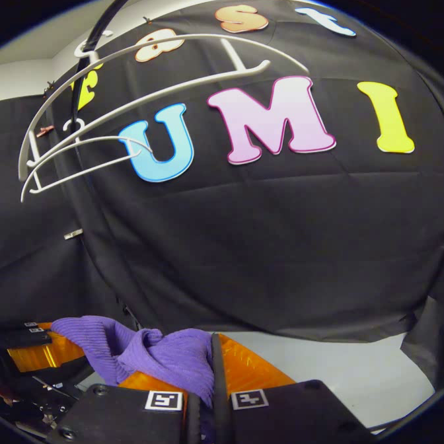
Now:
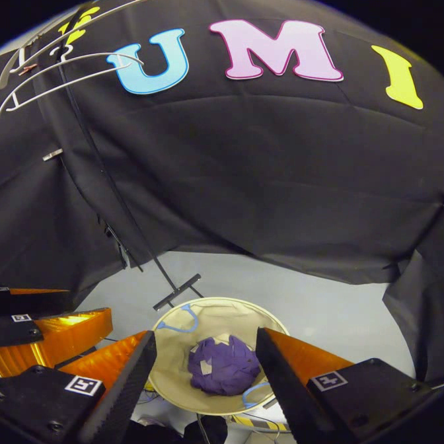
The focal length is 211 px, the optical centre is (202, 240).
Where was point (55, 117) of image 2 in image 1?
[75, 197]
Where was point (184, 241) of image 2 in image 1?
[201, 322]
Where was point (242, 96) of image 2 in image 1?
[244, 182]
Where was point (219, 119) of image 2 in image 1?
[226, 208]
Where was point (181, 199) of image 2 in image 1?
[196, 284]
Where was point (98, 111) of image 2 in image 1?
[114, 195]
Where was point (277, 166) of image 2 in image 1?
[284, 248]
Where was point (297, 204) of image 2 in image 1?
[306, 280]
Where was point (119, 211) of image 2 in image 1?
[137, 292]
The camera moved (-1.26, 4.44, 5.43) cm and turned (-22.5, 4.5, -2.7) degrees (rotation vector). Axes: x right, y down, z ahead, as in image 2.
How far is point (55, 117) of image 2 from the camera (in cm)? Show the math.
In image 1: (75, 197)
Lens distortion: too large to triangulate
Depth ≈ 63.1 cm
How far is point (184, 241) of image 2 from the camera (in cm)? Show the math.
In image 1: (201, 322)
Lens distortion: too large to triangulate
Depth ≈ 110.2 cm
